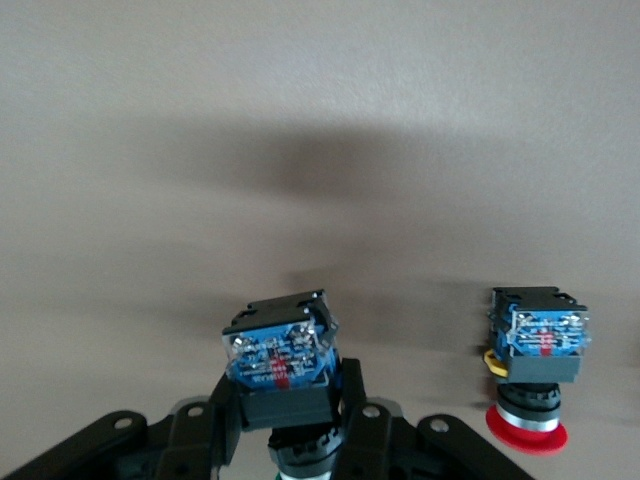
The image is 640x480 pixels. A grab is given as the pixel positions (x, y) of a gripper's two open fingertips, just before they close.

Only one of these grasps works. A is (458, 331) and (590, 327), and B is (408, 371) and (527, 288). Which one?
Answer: A

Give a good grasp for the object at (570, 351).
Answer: [[464, 368], [588, 282]]

